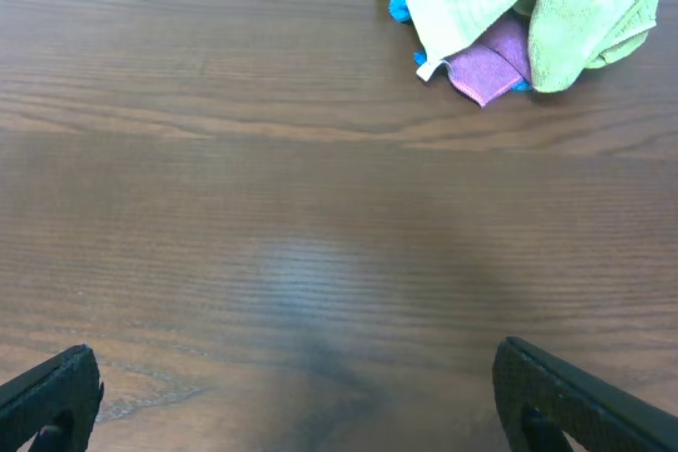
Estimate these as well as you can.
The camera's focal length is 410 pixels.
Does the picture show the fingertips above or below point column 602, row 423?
above

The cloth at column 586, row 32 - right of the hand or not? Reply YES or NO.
YES

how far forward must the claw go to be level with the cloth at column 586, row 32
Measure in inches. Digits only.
9.6

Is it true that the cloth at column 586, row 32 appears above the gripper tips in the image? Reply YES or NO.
YES

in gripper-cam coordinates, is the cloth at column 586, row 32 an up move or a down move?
up

